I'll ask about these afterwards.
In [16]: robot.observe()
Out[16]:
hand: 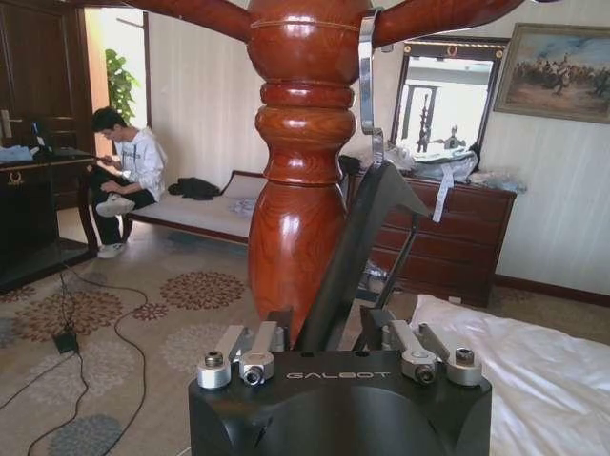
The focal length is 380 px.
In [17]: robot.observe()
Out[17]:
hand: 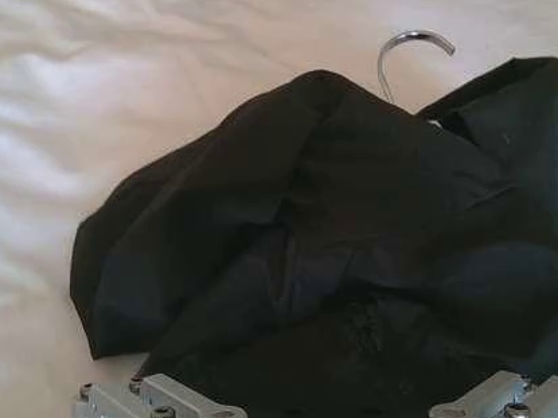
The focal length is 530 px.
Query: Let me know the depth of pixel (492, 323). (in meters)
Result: 0.23 m
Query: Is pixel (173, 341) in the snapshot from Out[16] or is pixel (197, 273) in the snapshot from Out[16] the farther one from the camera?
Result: Pixel (197, 273) in the snapshot from Out[16]
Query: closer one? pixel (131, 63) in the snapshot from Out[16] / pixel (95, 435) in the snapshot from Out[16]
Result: Pixel (95, 435) in the snapshot from Out[16]
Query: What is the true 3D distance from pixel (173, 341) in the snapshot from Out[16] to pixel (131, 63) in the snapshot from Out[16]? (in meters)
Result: 3.04 m
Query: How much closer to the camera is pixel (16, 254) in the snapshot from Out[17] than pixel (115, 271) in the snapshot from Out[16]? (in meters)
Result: 2.44 m
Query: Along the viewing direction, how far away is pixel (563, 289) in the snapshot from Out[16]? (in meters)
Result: 3.11 m
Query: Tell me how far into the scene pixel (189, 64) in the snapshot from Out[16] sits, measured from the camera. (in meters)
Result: 3.51 m
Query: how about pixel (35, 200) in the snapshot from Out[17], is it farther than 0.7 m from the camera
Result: No
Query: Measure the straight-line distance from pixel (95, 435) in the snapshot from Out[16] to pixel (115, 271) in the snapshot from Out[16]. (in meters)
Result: 1.51 m
